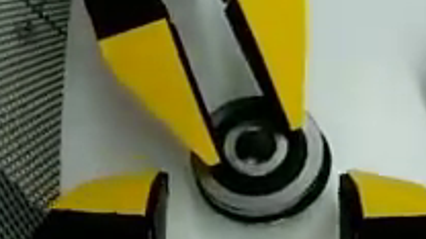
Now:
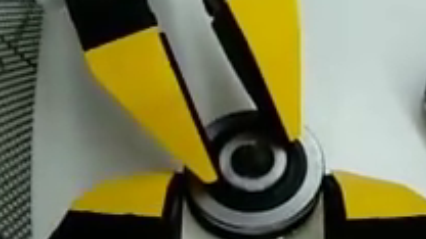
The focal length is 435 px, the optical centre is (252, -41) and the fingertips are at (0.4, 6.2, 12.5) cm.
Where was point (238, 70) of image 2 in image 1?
[248, 58]
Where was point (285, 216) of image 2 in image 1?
[286, 199]
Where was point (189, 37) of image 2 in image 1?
[204, 21]
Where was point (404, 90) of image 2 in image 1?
[414, 67]
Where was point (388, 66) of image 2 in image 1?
[398, 42]
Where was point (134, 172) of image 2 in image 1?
[129, 165]
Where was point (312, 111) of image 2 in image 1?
[316, 99]
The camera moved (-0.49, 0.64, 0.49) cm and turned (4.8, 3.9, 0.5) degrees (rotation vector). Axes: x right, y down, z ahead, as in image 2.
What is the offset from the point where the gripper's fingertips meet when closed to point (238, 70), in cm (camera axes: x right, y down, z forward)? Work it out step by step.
In image 1: (248, 58)
Lens distortion: too large to triangulate
Depth ≈ 13.1 cm
Right of the camera = (x − centre x) × depth / focal length = (238 − 252) × 13.1 / 435 = -0.4 cm
Down from the camera = (y − centre y) × depth / focal length = (70 − (-41)) × 13.1 / 435 = 3.3 cm
From the fingertips = (right, down, depth) − fingertips = (-0.4, 3.3, 13.1) − (0.4, 6.2, 12.5) = (-0.8, -2.9, 0.6) cm
Is that point where the fingertips would close? no
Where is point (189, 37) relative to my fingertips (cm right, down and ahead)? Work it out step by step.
In image 1: (204, 21)
Lens distortion: too large to triangulate
Depth ≈ 18.5 cm
Right of the camera = (x − centre x) × depth / focal length = (189 − 252) × 18.5 / 435 = -2.7 cm
Down from the camera = (y − centre y) × depth / focal length = (37 − (-41)) × 18.5 / 435 = 3.3 cm
From the fingertips = (right, down, depth) − fingertips = (-2.7, 3.3, 18.5) − (0.4, 6.2, 12.5) = (-3.1, -2.9, 6.0) cm
Is that point where the fingertips would close? no
